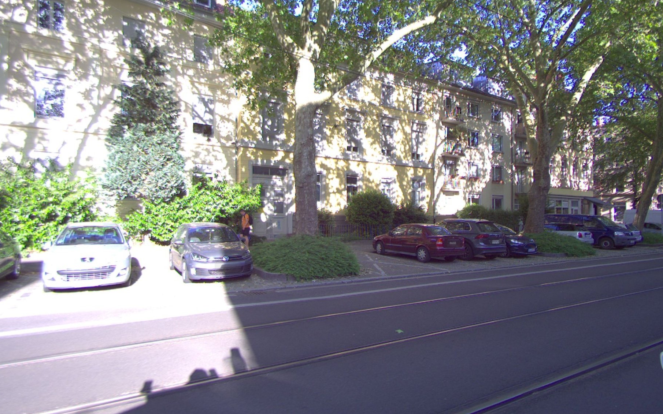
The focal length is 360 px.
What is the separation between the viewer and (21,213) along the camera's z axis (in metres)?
13.2

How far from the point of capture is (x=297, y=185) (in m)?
11.6

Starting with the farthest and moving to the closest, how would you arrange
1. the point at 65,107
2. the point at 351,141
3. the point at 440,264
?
the point at 351,141
the point at 65,107
the point at 440,264

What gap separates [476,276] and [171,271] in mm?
8698

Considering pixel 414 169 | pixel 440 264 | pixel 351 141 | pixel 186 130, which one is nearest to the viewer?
pixel 440 264

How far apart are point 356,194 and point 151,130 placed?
1197 cm

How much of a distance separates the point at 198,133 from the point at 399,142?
1500 centimetres

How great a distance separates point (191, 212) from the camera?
1666 cm

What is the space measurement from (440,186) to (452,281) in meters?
22.6

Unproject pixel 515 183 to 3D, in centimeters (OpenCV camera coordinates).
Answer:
(1840, -222, 3630)

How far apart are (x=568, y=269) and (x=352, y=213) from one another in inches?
499

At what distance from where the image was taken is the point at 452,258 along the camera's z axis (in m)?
14.3

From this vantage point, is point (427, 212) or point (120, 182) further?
point (427, 212)

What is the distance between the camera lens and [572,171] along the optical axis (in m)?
42.3

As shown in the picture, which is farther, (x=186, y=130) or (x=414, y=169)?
(x=414, y=169)

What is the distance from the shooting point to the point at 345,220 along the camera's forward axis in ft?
82.3

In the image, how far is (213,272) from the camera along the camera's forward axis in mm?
8821

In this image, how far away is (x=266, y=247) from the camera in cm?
1083

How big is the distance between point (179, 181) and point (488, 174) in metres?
28.0

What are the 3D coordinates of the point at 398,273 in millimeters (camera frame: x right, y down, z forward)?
(1984, 1911, 10718)

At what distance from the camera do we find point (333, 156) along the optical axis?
24923 millimetres

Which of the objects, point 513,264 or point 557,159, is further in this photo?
point 557,159

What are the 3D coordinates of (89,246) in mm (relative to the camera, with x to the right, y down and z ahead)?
(-5460, 863, 8079)
